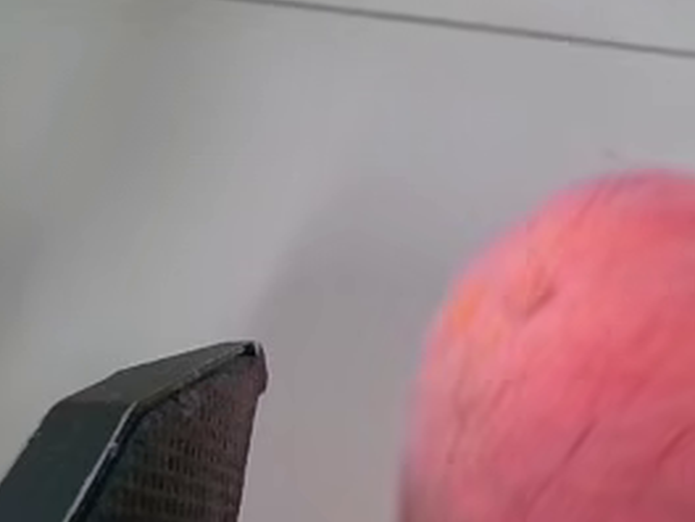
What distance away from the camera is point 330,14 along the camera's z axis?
234 millimetres

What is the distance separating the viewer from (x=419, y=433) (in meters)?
0.093

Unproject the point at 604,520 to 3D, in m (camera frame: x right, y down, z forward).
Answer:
(0.020, 0.020, 0.077)

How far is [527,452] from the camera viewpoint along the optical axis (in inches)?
3.23

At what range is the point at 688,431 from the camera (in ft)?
0.257

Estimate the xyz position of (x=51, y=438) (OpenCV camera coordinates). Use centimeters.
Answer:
(-2.0, 1.2, 7.4)

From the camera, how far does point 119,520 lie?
70 millimetres

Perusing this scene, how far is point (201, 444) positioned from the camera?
85 millimetres

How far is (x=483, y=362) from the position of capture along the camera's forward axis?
0.089 metres

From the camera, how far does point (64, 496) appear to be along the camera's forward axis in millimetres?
68

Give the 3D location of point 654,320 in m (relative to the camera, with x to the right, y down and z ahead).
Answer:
(0.025, 0.005, 0.084)

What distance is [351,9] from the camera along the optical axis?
235 millimetres
